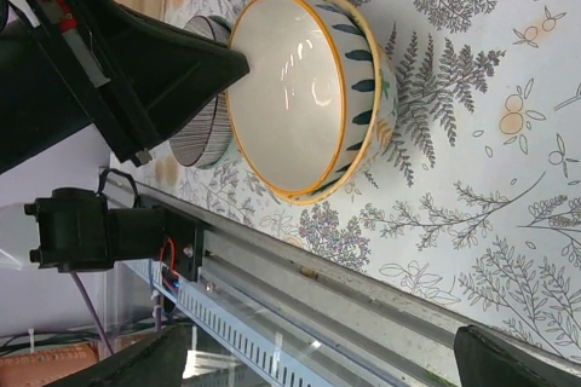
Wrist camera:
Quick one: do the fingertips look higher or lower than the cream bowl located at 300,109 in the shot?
Lower
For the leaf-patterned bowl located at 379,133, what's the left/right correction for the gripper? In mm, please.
Right 31 millimeters
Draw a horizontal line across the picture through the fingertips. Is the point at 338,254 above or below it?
Above
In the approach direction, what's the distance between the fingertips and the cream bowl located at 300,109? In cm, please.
17.1 centimeters
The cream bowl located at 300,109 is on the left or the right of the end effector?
Left
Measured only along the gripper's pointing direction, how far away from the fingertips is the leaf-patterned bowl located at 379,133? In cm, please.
13.0 centimeters
